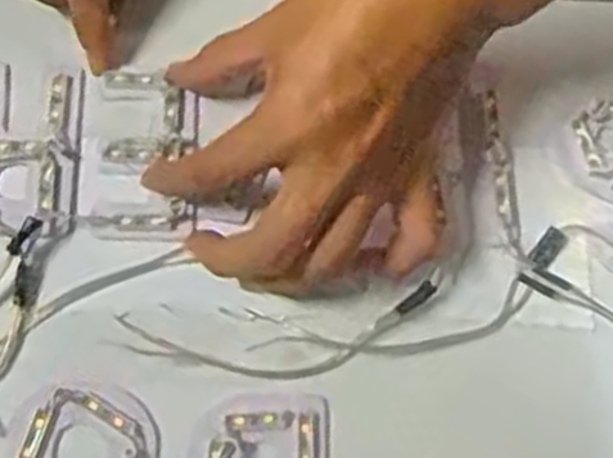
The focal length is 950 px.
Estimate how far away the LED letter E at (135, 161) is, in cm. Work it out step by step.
Edge pixels: (152, 72), (140, 238)
Real span ≈ 7.6 cm
Span in pixels = √((152 − 140)² + (238 − 72)²) = 166 px
Distance from the camera = focal length × real span / span in pixels = 950 × 7.6 / 166 = 43.5 cm
